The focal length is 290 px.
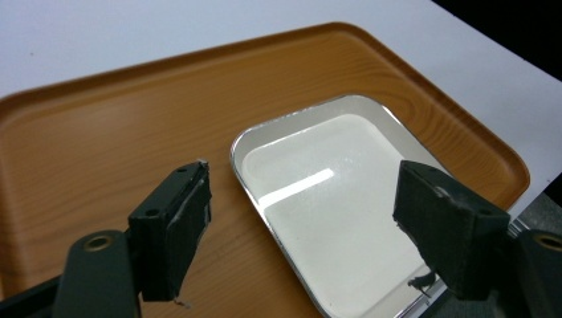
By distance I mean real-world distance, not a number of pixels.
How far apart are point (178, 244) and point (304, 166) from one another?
0.163 m

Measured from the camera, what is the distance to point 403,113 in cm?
29.0

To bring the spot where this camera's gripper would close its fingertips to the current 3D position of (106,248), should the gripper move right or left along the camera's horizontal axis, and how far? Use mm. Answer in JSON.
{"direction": "left", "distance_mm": 47}

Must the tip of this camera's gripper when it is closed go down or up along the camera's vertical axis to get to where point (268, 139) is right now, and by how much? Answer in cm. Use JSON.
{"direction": "up", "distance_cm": 2.3}

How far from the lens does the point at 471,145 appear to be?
280mm

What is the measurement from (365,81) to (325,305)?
9.07 inches

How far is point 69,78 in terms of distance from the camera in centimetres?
24.3

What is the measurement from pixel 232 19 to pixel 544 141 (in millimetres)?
374

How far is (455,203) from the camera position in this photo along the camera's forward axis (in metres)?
0.071

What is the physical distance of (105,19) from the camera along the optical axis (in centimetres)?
29.9

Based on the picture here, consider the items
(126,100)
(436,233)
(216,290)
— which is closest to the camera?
(436,233)

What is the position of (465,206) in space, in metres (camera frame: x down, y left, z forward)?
(0.011, -0.045, 0.069)

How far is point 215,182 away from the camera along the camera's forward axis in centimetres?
20.6

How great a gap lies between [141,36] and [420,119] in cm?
29.7

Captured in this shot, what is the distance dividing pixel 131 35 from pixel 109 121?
0.122 metres

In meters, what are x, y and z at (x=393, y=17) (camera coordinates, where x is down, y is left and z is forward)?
(-0.208, -0.164, 0.421)

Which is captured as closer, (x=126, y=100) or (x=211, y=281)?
(x=211, y=281)

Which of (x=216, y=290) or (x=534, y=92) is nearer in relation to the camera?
(x=216, y=290)

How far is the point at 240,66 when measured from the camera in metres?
0.287

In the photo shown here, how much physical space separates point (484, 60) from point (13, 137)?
517 mm

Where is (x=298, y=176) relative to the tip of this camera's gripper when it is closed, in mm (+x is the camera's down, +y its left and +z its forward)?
(6, -4, 108)

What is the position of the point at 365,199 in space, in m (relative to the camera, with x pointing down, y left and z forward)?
(0.031, -0.065, 0.221)

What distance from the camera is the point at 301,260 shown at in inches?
7.26

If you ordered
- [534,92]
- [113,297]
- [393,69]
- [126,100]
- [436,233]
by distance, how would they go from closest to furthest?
[113,297] < [436,233] < [126,100] < [393,69] < [534,92]

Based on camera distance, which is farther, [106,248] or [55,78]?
[55,78]

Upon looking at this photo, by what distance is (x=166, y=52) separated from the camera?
0.934ft

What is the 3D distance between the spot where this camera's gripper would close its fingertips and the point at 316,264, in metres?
0.094
